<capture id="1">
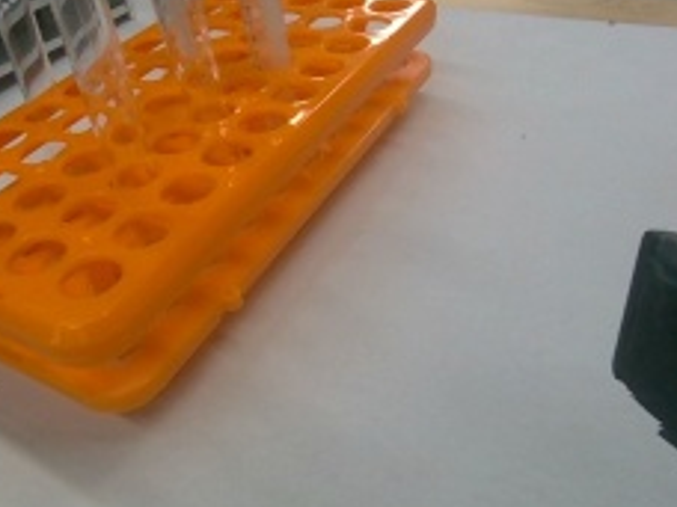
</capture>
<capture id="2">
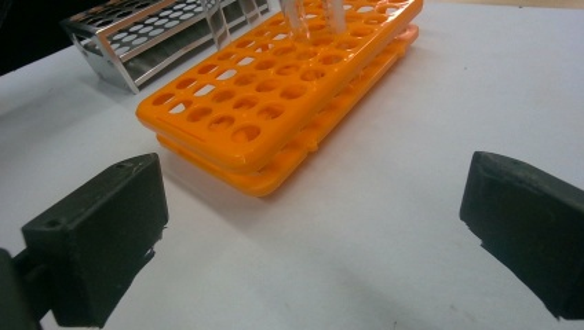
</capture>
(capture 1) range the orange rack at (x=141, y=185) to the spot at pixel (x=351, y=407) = 0.101m
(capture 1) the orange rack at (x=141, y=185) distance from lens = 0.213m
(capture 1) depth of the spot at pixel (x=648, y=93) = 0.325m
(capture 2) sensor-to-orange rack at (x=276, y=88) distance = 0.200m
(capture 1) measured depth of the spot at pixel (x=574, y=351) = 0.206m
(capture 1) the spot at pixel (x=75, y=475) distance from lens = 0.177m
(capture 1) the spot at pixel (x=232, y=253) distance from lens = 0.208m
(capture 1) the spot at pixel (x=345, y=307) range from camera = 0.226m
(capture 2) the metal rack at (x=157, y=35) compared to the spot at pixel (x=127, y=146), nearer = the spot at pixel (x=127, y=146)
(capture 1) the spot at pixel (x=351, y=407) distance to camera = 0.193m
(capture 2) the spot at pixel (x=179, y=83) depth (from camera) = 0.238m
